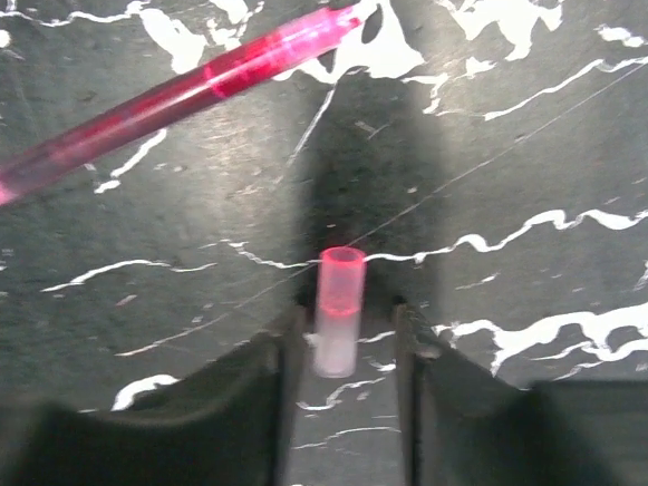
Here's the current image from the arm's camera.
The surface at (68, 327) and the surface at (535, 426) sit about 16.2 cm from each other.
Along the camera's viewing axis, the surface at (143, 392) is 16.9 cm out.
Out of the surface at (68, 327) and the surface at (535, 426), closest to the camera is the surface at (535, 426).
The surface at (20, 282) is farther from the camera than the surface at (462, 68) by 3.3 cm.
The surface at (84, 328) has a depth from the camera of 16.1 cm.
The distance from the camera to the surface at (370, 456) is 17.2 cm.
